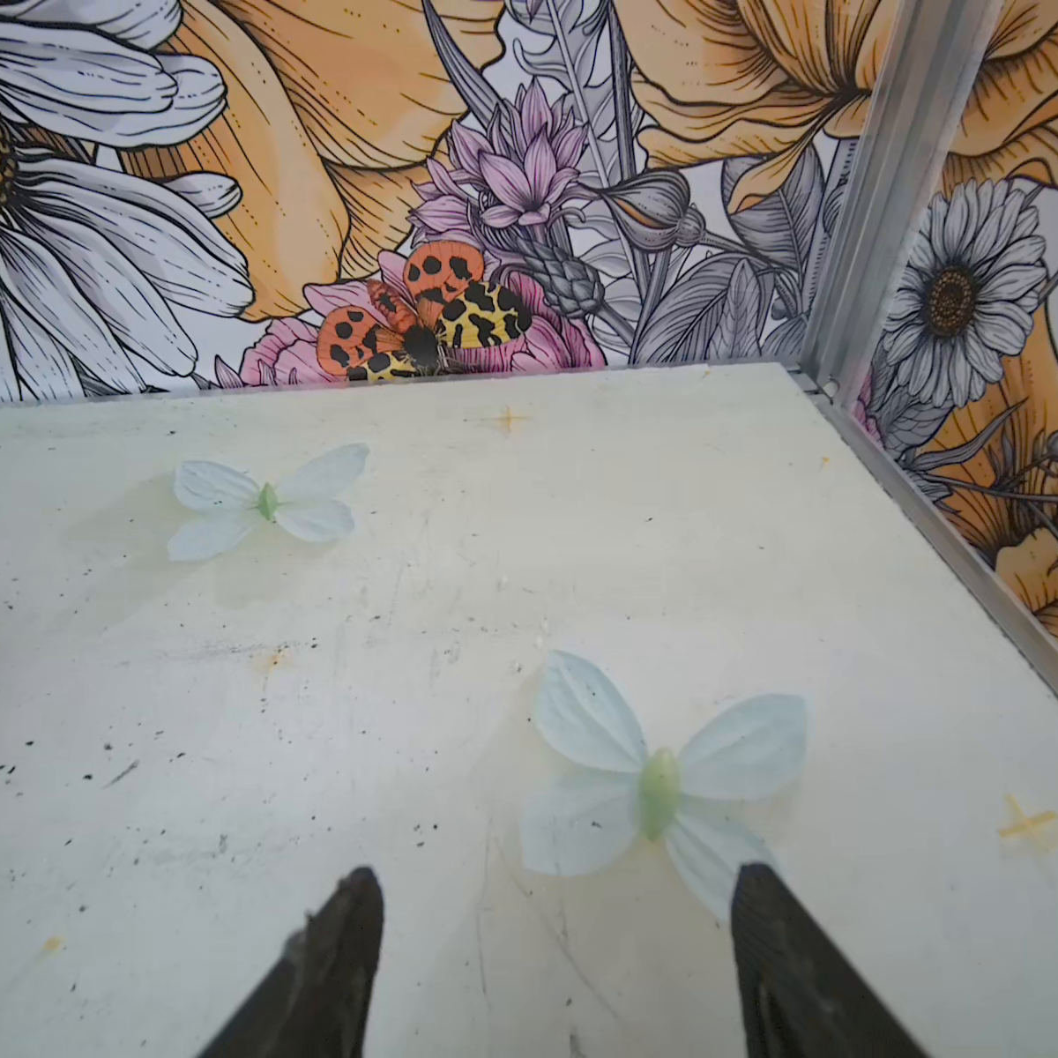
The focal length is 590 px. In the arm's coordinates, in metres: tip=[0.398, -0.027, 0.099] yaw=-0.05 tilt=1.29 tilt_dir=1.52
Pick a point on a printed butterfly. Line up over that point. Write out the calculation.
Printed butterfly: at (661, 786)
Spot straight below the gripper: (557, 1019)
Offset right in the image ≈ 0.036 m
Offset up in the image ≈ 0.061 m
Image right, in the arm's axes = (cos(yaw), sin(yaw)) = (cos(-0.05), sin(-0.05)) = (0.999, -0.050)
Image up, in the arm's axes = (-sin(yaw), cos(yaw)) = (0.050, 0.999)
Move = offset right × image right + offset up × image up = 0.036 × (0.999, -0.050) + 0.061 × (0.050, 0.999) = (0.039, 0.059) m
Target = tip + move = (0.398, -0.027) + (0.039, 0.059) = (0.437, 0.032) m
Distance to move = √(0.039² + 0.059²) = 0.071 m
Lined up to begin with (within 0.02 m)? 0.071 ≥ 0.02, so no
